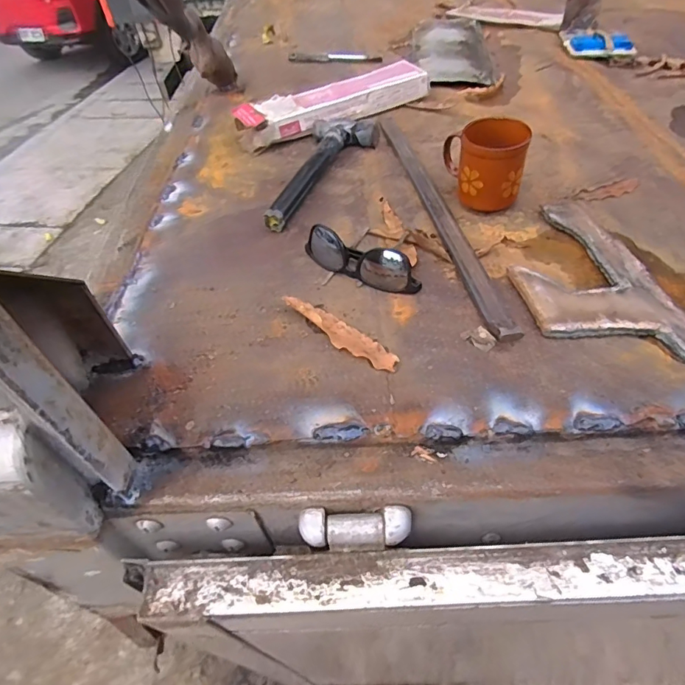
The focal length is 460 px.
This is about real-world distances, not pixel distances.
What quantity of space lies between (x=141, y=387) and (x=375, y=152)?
0.50 m

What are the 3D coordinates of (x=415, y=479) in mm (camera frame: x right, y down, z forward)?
(57, 106, 357)

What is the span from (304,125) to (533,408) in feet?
1.95

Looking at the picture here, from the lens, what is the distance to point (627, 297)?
0.45 metres

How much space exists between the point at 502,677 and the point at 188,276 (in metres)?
1.38

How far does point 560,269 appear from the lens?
49.4cm

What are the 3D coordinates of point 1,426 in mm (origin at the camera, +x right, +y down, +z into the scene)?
(-218, 53, 295)

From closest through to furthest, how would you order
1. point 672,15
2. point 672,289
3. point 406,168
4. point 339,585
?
1. point 339,585
2. point 672,289
3. point 406,168
4. point 672,15

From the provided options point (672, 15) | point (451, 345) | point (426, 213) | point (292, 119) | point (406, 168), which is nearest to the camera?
point (451, 345)

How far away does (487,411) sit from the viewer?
1.233 feet

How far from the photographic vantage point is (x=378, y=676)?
1294 millimetres

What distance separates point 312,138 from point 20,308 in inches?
21.33

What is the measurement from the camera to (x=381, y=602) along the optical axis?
0.35 m

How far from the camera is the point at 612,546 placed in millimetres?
362

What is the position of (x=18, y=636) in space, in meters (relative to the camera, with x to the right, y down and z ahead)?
(-1.021, 0.926, 1.450)

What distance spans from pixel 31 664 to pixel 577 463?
1798 mm

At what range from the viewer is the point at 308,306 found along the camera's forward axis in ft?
1.57

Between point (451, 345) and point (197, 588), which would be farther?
point (451, 345)

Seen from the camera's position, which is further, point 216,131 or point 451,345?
point 216,131

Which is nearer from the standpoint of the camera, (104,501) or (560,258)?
(104,501)

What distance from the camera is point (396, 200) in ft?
1.98

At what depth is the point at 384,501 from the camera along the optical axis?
0.35 meters

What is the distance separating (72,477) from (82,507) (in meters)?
0.03
